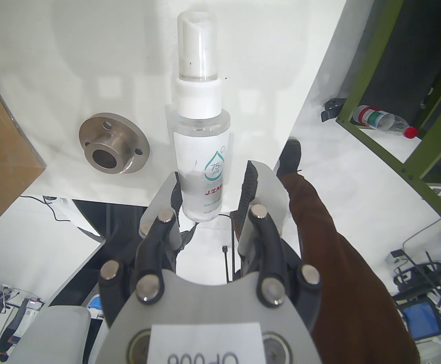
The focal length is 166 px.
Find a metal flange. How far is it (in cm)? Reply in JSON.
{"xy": [113, 142], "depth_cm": 12.3}
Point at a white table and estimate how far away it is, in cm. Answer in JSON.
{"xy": [102, 51], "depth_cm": 9.9}
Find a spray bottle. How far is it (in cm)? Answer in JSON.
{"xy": [199, 137], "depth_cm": 8.7}
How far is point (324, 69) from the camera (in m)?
0.596
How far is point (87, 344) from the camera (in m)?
0.356
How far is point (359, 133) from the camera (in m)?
0.529
